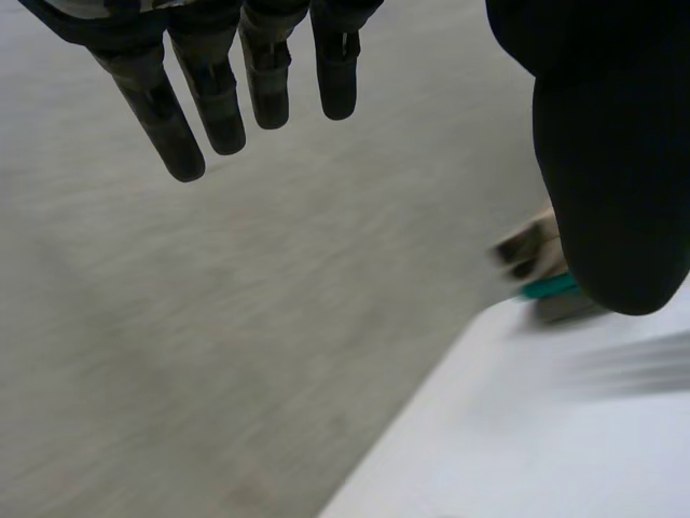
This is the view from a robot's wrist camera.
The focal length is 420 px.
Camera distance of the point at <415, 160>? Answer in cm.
106.4
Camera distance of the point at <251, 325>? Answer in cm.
70.6
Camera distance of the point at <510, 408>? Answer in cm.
52.8
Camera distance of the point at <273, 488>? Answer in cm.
63.0
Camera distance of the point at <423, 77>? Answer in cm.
121.6
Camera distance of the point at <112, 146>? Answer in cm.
70.3
